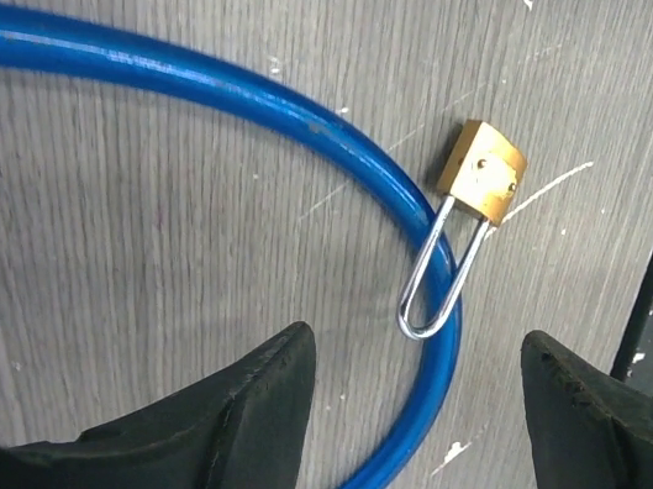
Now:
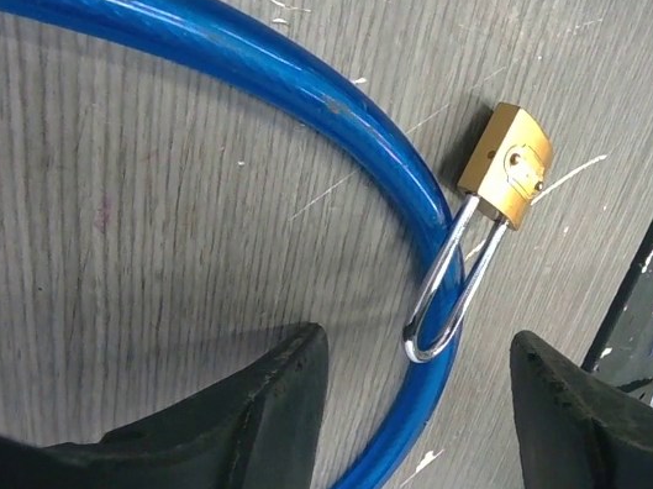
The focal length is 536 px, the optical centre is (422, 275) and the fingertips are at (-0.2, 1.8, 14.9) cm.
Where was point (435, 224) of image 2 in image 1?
[418, 221]
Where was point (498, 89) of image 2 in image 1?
[468, 110]
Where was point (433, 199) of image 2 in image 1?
[414, 200]
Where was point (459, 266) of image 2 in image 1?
[448, 258]
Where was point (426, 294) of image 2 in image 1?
[413, 280]
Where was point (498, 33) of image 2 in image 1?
[460, 65]
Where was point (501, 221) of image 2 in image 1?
[483, 219]
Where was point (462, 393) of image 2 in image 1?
[481, 386]
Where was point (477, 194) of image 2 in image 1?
[451, 194]
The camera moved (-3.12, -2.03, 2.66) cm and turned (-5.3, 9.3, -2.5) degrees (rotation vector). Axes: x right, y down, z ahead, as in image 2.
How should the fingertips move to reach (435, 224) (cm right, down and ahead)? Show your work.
In image 1: (418, 221)
Lens distortion: small
Corrected for the turn = (418, 221) rotated by (5.3, -9.3, 2.5) degrees = (333, 167)
Shift in x = 333 - 435 = -102 px
Pixels from centre = 333 - 422 = -89 px
Depth = (focal length * move right - pixels from centre * move ahead) / shift = (536 * (-3.12) - (-89) * 2.66) / (-102) = (-1672.32 - (-236.74)) / (-102) = -1435.58 / (-102) = 14.1 cm
Right of the camera = (x - centre x) * depth / focal length = (435 - 422) * 14.1 / 536 = 0.3 cm
Down from the camera = (y - centre y) * depth / focal length = (224 - 275) * 14.1 / 536 = -1.3 cm
From the fingertips = (right, down, depth) - fingertips = (0.3, -1.3, 14.1) - (-0.2, 1.8, 14.9) = (0.5, -3.1, -0.8) cm
If I closed now, would that point be between the fingertips? no
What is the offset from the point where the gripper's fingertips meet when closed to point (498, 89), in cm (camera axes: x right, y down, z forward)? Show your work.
In image 1: (468, 110)
Lens distortion: small
Corrected for the turn = (468, 110) rotated by (5.3, -9.3, 2.5) degrees = (389, 55)
Shift in x = 389 - 498 = -109 px
Pixels from centre = 389 - 422 = -33 px
Depth = (focal length * move right - pixels from centre * move ahead) / shift = (536 * (-3.12) - (-33) * 2.66) / (-109) = (-1672.32 - (-87.78)) / (-109) = -1584.54 / (-109) = 14.5 cm
Right of the camera = (x - centre x) * depth / focal length = (498 - 422) * 14.5 / 536 = 2.1 cm
Down from the camera = (y - centre y) * depth / focal length = (89 - 275) * 14.5 / 536 = -5.0 cm
From the fingertips = (right, down, depth) - fingertips = (2.1, -5.0, 14.5) - (-0.2, 1.8, 14.9) = (2.3, -6.8, -0.4) cm
If I closed now, would that point be between the fingertips? no
